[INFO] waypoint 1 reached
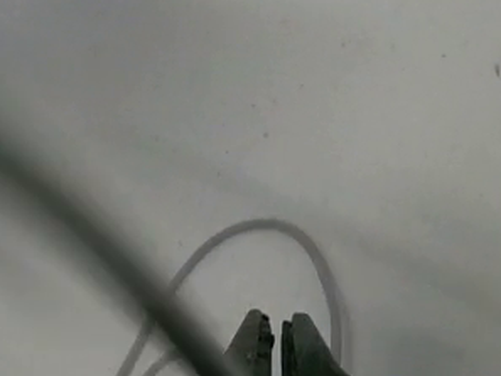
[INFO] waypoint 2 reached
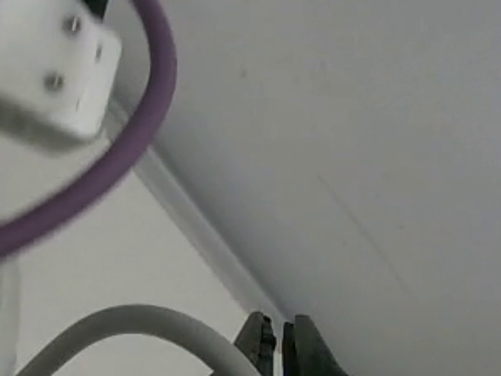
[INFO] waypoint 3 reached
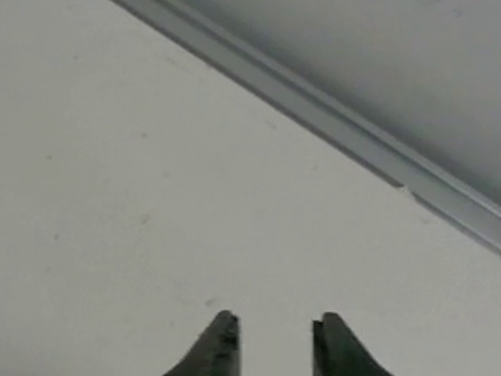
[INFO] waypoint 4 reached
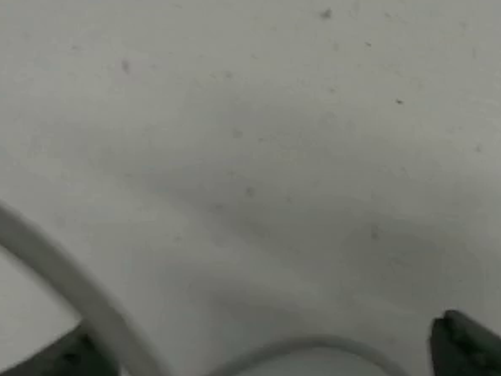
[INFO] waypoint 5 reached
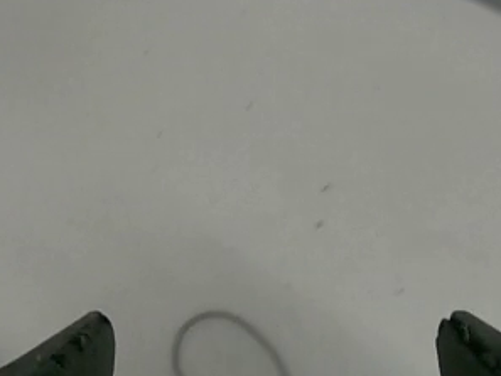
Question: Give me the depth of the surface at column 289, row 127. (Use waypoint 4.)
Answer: 8.6 in

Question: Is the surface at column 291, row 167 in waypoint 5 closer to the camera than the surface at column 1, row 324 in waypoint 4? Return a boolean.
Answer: false

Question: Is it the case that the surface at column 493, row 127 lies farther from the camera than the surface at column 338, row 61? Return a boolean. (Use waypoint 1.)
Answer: false

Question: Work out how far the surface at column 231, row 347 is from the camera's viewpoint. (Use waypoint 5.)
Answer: 16.9 in

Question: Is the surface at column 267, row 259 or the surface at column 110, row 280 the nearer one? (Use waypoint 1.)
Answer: the surface at column 267, row 259

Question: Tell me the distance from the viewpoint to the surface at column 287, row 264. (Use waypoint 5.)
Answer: 17.4 in

